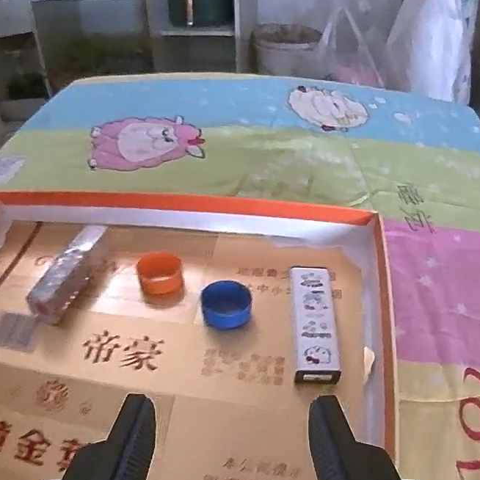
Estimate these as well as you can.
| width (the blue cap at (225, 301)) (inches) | 1 |
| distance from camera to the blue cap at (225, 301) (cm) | 27 |
